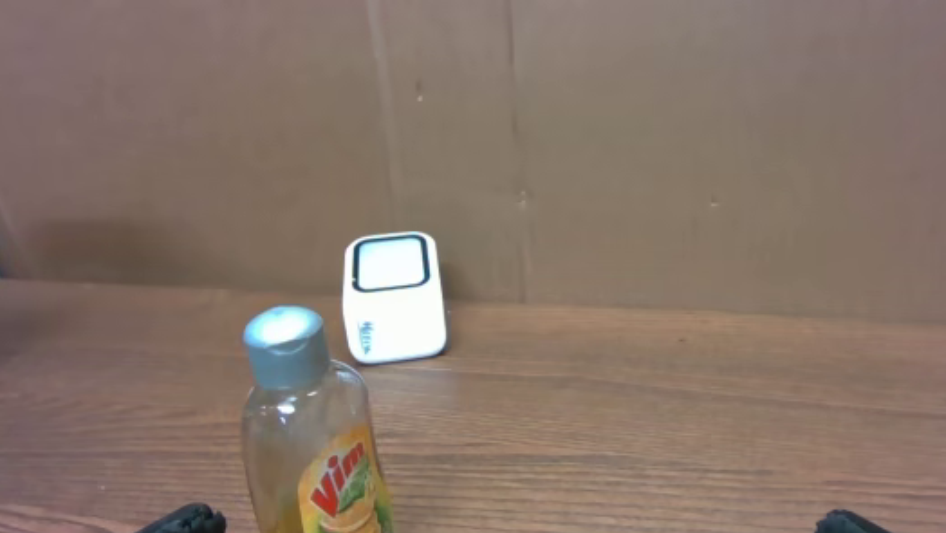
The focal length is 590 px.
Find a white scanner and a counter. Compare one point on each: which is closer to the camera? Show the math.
White scanner: at (398, 297), depth ≈ 52.8 cm
Counter: at (719, 450), depth ≈ 40.6 cm
Depths: 40.6 < 52.8
Answer: counter
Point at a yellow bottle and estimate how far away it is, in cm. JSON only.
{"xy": [322, 479], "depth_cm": 25.0}
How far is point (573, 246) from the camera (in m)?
0.62
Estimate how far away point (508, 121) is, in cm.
58.2
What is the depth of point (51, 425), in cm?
47.4
